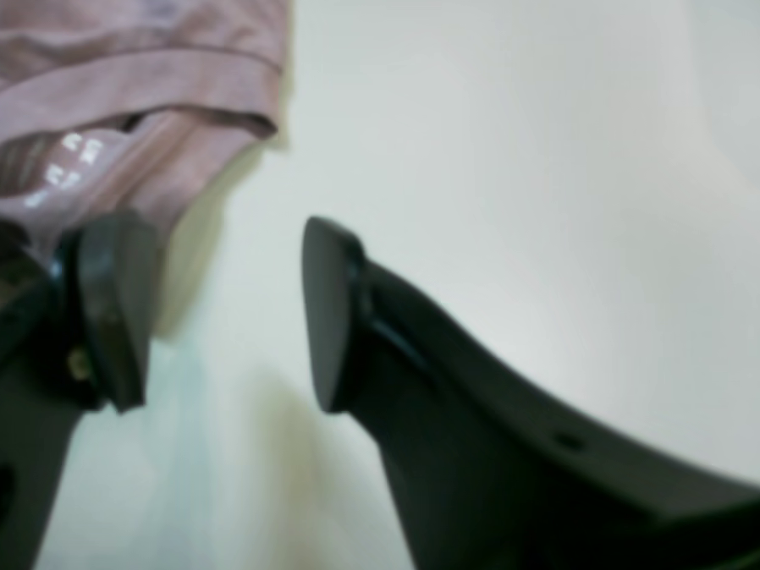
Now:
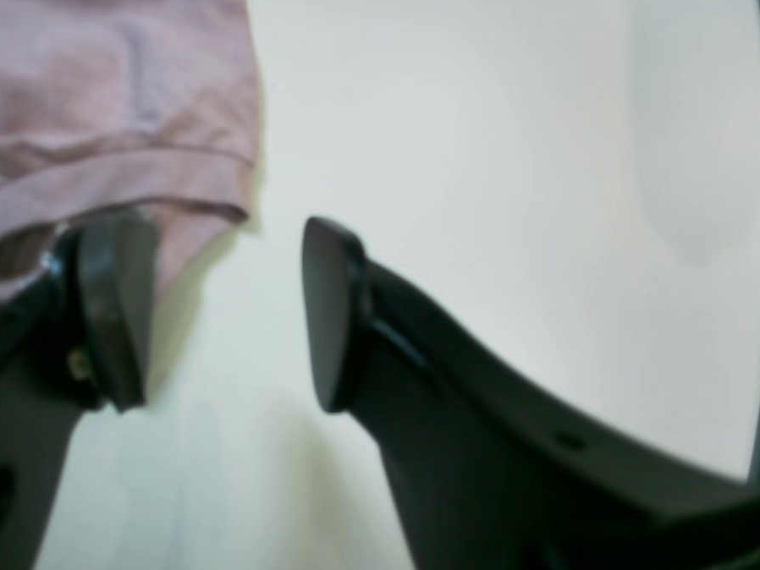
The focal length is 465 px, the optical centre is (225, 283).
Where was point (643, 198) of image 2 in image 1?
[727, 104]
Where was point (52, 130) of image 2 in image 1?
[55, 26]
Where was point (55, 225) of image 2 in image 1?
[62, 134]
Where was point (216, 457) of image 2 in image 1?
[243, 393]
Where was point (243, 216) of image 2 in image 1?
[270, 130]
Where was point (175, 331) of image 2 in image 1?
[197, 257]
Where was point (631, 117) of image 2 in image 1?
[715, 11]
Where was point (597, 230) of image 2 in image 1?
[674, 141]
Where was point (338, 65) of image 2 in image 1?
out of view
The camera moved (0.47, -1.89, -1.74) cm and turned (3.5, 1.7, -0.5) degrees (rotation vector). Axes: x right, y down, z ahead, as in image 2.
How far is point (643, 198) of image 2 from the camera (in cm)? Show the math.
Same point in image 1: (727, 104)
Lens distortion: too large to triangulate
Depth by eye ~ 20.2 cm
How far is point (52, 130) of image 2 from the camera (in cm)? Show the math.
Same point in image 1: (55, 26)
Lens distortion: small
With the camera's turn undone = (55, 26) rotated by (-3.5, -1.7, 0.5) degrees = (47, 58)
Disparity in y = 58 - 130 = -72 px
Pixels from centre = 58 - 283 = -225 px
Depth = (focal length * move down - pixels from centre * move ahead) / disparity = (465 * (-1.89) - (-225) * (-1.74)) / (-72) = (-878.85 - 391.5) / (-72) = -1270.35 / (-72) = 17.6 cm
